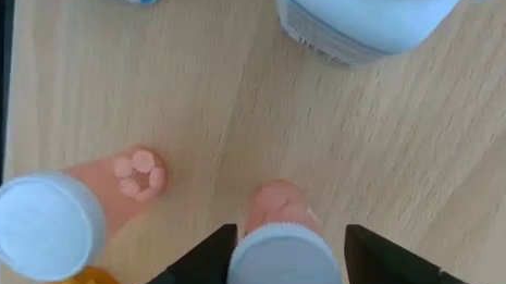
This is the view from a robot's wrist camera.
Question: Which way must you shift to be aligned with the white cap at <46, 218>: left or right?
Answer: left

Question: Depth to the white cap at <46, 218>, please. [cm] Leave out the unit.
Answer: 8.3

